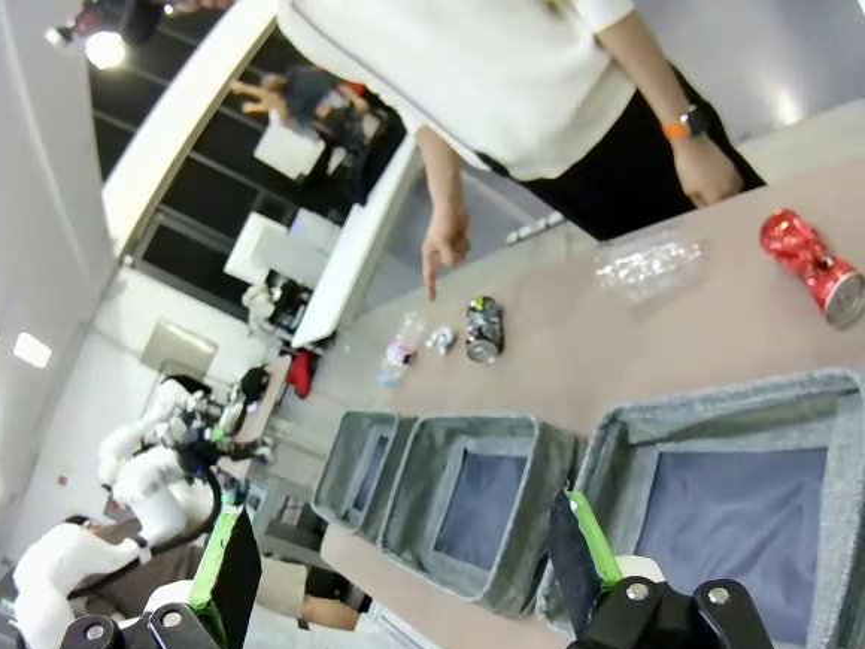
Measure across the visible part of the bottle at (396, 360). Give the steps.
Actual span: about 17.6 cm
Endpoints: (383, 386), (421, 315)
Span in the image = sqrt((421 - 383)^2 + (386 - 315)^2) = 81 px
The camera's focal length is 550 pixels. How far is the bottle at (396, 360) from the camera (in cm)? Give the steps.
Distance from the camera = focal length * actual span / span in the image = 550 * 17.6 / 81 = 119.5 cm
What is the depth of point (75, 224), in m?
3.984
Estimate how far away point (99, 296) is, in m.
5.723
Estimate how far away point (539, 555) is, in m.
0.559
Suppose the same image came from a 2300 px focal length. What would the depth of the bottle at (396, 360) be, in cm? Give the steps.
Distance from the camera = focal length * actual span / span in the image = 2300 * 17.6 / 81 = 499.8 cm
